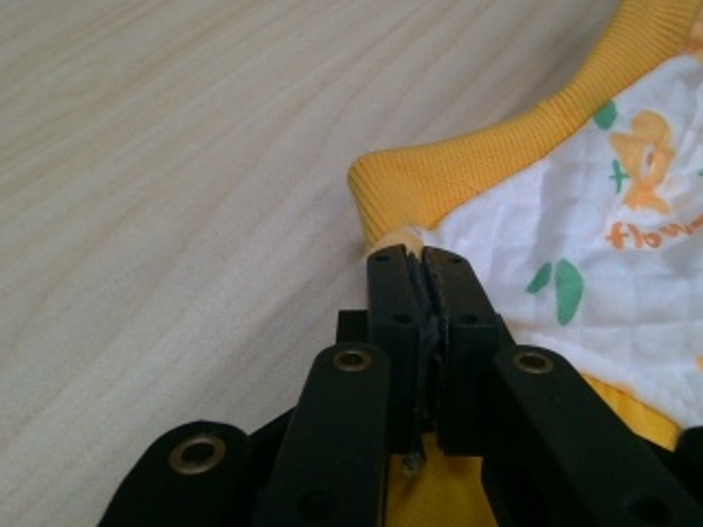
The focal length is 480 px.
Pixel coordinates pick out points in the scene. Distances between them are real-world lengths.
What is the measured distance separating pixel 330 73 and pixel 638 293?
119 millimetres

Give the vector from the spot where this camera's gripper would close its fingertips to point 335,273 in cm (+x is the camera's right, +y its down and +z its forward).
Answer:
(-1.9, -0.5, 2.3)

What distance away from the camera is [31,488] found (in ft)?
0.38

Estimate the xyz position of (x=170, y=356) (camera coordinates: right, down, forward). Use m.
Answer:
(-0.047, 0.024, 0.127)

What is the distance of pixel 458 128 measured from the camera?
155mm

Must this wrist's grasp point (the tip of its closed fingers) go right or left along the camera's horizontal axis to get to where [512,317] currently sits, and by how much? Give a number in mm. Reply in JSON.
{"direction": "right", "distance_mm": 18}

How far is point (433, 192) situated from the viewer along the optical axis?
4.53 inches

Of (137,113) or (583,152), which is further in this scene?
(137,113)

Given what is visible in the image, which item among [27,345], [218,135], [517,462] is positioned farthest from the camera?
[218,135]

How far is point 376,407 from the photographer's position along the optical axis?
62 millimetres

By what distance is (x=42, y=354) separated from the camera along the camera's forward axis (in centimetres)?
12.7

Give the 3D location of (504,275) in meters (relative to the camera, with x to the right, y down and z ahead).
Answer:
(0.033, 0.003, 0.101)

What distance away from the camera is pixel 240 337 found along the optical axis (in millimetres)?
129

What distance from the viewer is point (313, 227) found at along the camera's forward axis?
141 millimetres

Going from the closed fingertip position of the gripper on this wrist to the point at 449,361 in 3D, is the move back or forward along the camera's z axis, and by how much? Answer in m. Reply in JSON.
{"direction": "back", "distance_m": 0.034}

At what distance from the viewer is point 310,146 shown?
15.1 cm

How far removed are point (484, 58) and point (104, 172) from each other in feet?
0.43

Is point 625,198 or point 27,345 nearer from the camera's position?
point 625,198

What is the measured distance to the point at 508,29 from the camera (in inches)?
6.73

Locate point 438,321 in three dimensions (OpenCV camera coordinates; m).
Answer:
(0.016, 0.010, 0.085)

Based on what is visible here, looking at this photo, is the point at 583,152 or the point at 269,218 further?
the point at 269,218

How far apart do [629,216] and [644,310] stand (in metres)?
0.03

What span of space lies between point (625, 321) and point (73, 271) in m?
0.14

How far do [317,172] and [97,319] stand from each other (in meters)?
0.07

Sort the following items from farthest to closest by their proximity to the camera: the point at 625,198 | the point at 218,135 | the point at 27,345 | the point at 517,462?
1. the point at 218,135
2. the point at 27,345
3. the point at 625,198
4. the point at 517,462

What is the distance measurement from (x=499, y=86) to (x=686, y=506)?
145mm

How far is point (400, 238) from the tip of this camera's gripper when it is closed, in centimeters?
1.4
